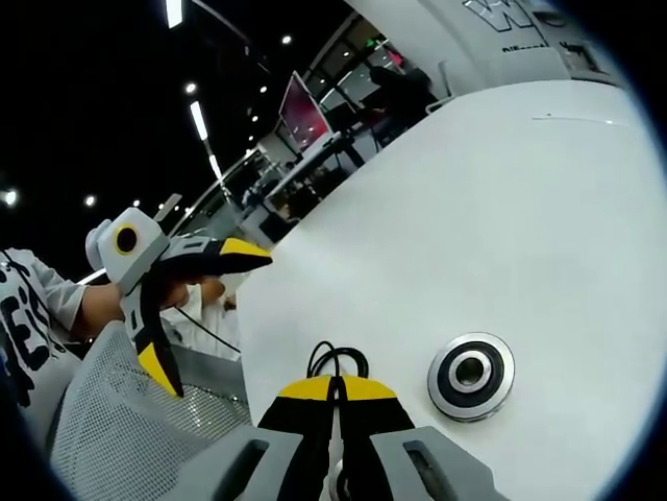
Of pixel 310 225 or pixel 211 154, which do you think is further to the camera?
pixel 211 154

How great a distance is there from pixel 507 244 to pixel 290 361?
206mm

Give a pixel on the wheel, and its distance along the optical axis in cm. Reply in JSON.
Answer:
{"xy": [472, 376], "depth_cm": 7.3}

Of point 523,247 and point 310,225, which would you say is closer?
point 523,247

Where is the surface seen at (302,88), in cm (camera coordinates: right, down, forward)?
(-9.2, -49.7, 46.0)

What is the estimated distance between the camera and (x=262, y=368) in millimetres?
205

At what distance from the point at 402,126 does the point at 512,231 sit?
2.08m

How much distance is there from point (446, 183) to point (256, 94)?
429.4 centimetres

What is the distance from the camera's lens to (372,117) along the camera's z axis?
185.0cm

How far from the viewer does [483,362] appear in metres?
0.07

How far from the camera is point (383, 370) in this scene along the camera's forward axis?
0.13m

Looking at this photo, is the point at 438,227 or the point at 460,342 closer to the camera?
the point at 460,342

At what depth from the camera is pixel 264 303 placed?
32.4 cm

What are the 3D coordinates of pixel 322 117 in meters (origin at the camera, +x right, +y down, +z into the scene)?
(-0.036, -0.406, 0.499)

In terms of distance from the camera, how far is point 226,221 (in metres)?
4.15

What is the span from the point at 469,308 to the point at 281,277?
0.29 metres

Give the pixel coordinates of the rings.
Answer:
(449, 387)

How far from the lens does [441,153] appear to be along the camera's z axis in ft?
1.04

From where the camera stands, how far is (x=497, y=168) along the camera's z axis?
0.19 metres
